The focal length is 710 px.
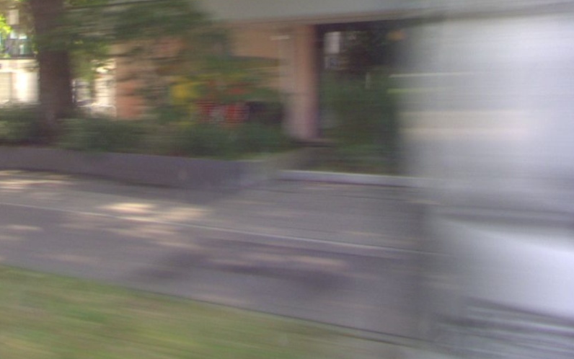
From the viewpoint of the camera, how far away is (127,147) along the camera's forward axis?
9.69 m

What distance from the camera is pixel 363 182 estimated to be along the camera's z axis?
926cm

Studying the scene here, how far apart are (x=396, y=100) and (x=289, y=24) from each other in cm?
658

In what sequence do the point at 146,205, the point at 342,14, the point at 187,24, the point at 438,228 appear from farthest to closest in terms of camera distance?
the point at 342,14 > the point at 187,24 > the point at 146,205 > the point at 438,228

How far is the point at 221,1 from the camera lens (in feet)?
47.0

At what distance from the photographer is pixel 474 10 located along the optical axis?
2.16m

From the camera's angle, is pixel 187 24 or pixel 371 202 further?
pixel 187 24

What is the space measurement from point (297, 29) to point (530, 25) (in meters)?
14.0

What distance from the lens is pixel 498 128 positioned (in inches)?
82.8

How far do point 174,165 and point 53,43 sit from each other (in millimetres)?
2593

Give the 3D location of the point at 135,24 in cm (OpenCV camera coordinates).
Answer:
(-199, -196, 905)

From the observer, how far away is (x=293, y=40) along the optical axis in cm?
1580

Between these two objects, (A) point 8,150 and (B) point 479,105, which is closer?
(B) point 479,105

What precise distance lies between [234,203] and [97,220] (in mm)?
1666

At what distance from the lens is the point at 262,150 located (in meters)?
9.74

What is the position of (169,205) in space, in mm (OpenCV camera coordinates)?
(-1296, 270, 7691)

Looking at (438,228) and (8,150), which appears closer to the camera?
(438,228)

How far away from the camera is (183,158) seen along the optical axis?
29.8ft

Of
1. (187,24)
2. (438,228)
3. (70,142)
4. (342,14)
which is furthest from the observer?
(342,14)

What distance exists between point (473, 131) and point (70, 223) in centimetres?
525

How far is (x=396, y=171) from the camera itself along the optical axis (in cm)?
962

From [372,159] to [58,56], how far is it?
5.10m

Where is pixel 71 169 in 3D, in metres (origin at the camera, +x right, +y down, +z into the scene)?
(-3.09, -0.12, 9.82)
